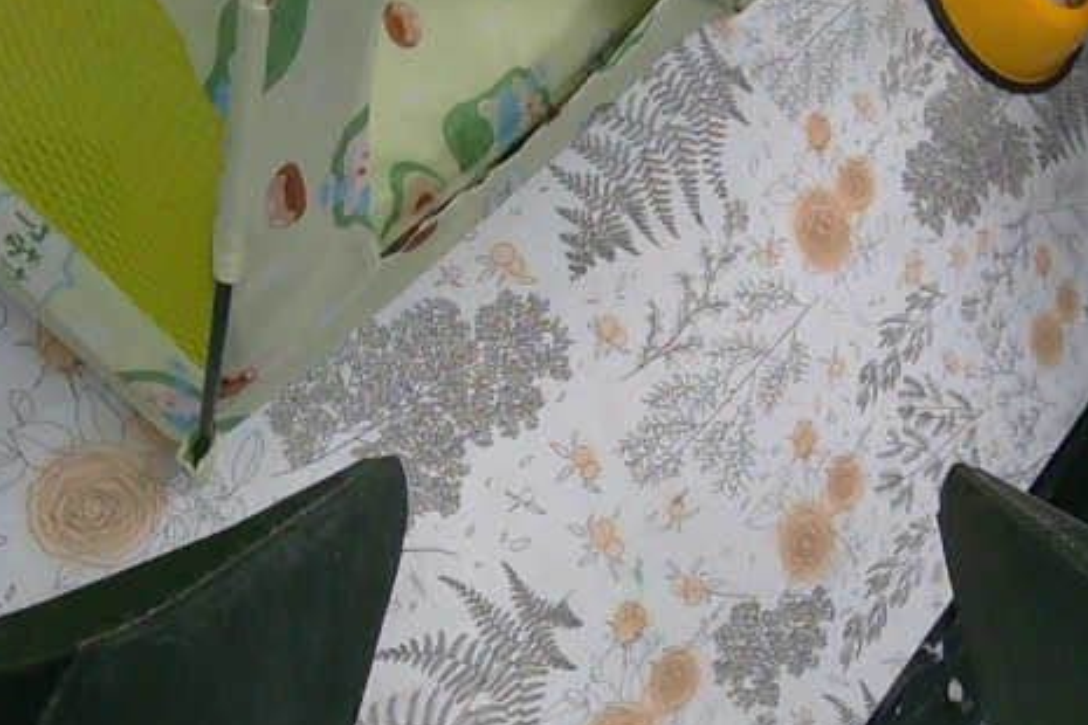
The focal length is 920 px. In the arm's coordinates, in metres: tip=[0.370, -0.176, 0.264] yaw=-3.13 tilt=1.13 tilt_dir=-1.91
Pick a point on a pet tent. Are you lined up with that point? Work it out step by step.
Pet tent: pixel (270, 47)
Spot straight below the gripper: (296, 489)
Error right in the image: about -0.054 m
Error up in the image: about 0.086 m
Image right, in the arm's axes = (cos(yaw), sin(yaw)) = (cos(-3.13), sin(-3.13)) = (-1.000, -0.012)
Image up, in the arm's axes = (-sin(yaw), cos(yaw)) = (0.012, -1.000)
Move = error right * image right + error up * image up = -0.054 * (-1.000, -0.012) + 0.086 * (0.012, -1.000) = (0.055, -0.085) m
Target = tip + move = (0.370, -0.176) + (0.055, -0.085) = (0.425, -0.261) m
Distance to move = sqrt(0.055^2 + (-0.085)^2) = 0.101 m
Lined up (within 0.02 m)? 0.101 >= 0.02, so no
